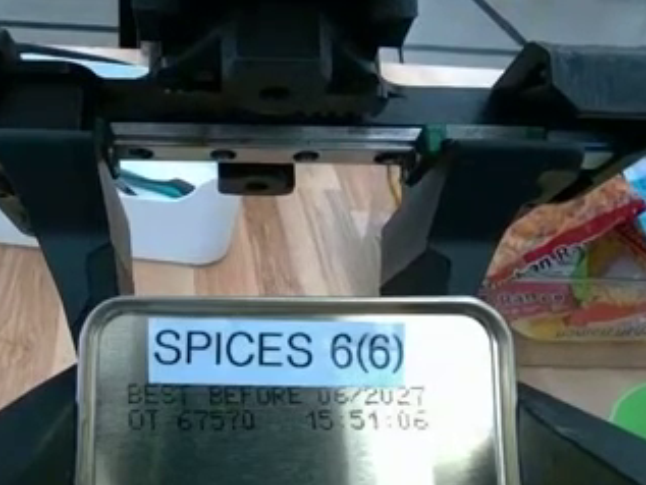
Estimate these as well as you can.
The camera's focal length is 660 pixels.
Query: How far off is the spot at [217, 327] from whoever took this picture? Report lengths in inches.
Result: 3.5 in
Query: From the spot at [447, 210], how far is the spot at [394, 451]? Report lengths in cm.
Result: 7.0 cm
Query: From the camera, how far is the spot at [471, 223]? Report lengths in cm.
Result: 14.9 cm
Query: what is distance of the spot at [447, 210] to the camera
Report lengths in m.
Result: 0.147 m
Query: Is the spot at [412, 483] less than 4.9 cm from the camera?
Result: no
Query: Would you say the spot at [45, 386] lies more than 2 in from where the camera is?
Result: yes
